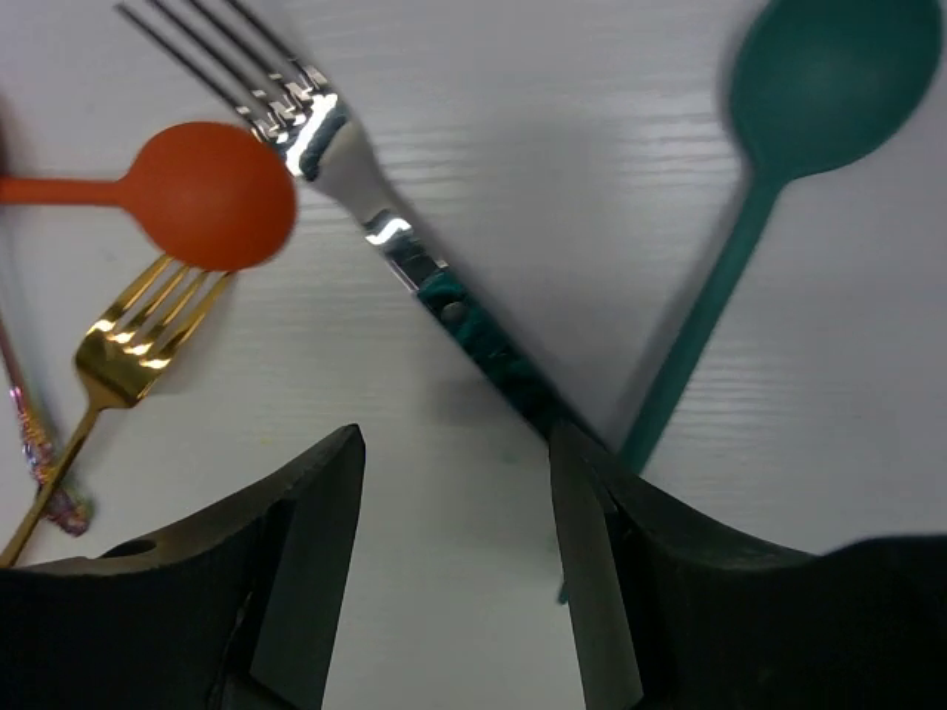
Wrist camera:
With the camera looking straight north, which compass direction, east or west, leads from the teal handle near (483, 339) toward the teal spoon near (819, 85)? east
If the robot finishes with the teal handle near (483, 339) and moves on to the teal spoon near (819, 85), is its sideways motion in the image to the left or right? right
